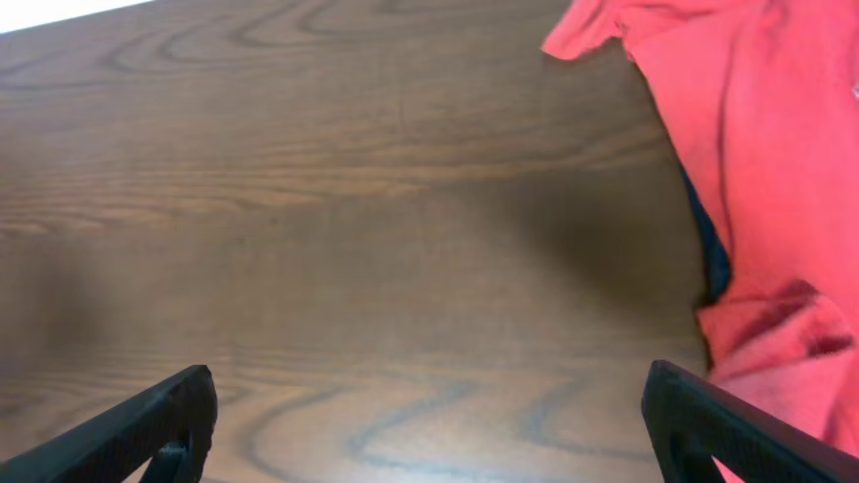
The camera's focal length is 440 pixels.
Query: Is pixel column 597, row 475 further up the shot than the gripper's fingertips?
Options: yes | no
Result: no
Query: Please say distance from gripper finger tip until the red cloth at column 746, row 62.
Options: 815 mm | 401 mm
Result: 401 mm
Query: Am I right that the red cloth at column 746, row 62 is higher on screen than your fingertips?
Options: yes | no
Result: yes
